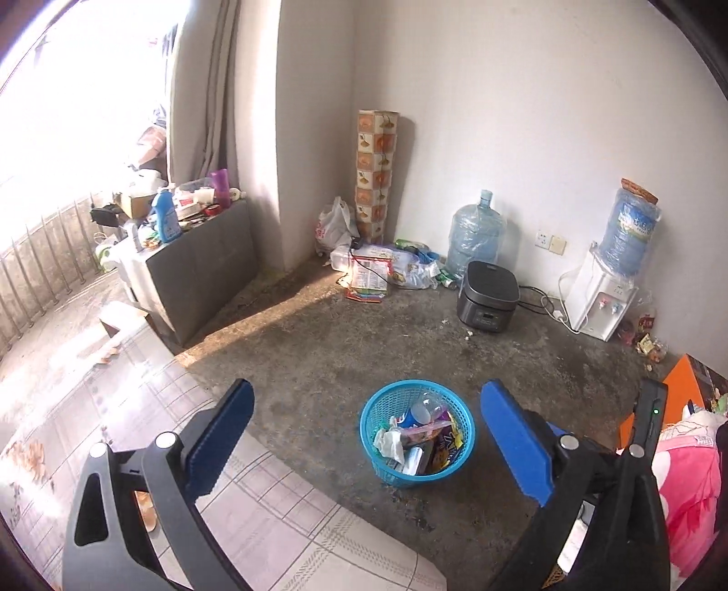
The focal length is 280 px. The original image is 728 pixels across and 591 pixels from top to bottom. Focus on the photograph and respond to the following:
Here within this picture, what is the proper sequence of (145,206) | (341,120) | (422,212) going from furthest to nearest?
1. (422,212)
2. (341,120)
3. (145,206)

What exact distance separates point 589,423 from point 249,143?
183.9 centimetres

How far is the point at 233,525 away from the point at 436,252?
1.581 m

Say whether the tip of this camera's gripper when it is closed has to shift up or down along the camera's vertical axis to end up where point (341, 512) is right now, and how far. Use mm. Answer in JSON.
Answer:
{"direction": "down", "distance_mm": 171}

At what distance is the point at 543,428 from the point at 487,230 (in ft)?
4.131

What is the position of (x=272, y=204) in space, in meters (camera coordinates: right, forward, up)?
(-0.421, 1.173, 0.468)

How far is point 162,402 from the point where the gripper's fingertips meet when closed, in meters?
0.308

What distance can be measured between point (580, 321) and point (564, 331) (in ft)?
0.352

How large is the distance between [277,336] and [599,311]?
150.0 cm

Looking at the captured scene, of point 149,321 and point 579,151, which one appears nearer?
point 149,321

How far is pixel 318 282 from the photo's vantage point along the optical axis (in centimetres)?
132.3

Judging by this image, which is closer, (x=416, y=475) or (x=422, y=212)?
(x=416, y=475)

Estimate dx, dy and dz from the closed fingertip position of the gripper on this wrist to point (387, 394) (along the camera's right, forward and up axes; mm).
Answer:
(54, 502, -170)

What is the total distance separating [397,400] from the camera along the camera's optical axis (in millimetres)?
652

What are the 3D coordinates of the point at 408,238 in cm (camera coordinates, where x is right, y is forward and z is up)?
(26.3, 162.6, 40.4)

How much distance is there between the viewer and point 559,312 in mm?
1235

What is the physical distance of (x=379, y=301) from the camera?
1.234 metres

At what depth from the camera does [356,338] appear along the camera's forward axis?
3.446ft

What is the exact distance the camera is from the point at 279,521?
0.640 feet

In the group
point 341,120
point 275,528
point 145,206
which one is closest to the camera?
point 275,528

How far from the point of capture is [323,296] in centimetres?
123.9

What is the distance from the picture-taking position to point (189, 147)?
0.948m

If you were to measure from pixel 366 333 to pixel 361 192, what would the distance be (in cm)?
76.4

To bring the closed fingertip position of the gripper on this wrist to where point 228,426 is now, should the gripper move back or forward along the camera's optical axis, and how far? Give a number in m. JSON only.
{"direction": "back", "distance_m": 0.046}

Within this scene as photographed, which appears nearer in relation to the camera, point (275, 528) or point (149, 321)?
point (275, 528)

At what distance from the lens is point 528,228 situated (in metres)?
1.251

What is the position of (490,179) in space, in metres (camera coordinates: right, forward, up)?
(0.638, 1.213, 0.642)
